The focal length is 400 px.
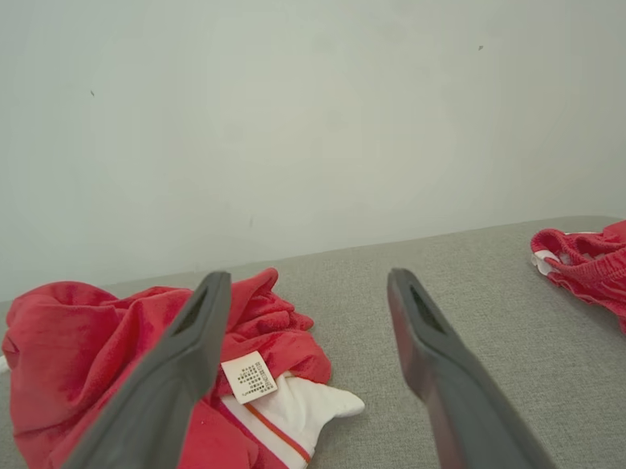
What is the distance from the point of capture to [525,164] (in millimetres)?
622

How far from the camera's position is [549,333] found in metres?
0.281

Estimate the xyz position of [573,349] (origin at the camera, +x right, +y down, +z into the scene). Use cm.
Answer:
(18.3, 8.1, 26.3)

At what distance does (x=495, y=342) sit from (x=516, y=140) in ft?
1.432

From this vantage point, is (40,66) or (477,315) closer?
(477,315)

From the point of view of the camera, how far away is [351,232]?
2.225ft

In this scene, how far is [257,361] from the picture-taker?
10.13 inches

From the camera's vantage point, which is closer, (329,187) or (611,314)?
(611,314)

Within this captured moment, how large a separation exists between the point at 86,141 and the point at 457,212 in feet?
2.025

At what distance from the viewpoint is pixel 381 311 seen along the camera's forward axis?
0.343 m

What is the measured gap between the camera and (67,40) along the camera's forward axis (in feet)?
1.992

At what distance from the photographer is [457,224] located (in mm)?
660

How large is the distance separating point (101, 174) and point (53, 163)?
8.2 centimetres

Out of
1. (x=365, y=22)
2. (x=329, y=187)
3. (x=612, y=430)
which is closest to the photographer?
(x=612, y=430)

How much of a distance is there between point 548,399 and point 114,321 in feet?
0.873

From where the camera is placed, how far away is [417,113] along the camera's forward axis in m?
0.609

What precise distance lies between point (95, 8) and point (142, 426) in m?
0.696

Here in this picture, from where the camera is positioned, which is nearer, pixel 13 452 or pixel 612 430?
pixel 612 430

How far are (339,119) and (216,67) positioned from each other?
0.196 metres

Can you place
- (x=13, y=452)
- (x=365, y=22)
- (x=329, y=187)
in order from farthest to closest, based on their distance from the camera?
(x=329, y=187) → (x=365, y=22) → (x=13, y=452)

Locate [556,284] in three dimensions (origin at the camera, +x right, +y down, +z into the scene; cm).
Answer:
(21.1, 4.3, 33.0)

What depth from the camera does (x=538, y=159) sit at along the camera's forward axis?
0.618 meters

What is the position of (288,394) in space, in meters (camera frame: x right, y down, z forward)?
(-0.016, 0.103, 0.245)
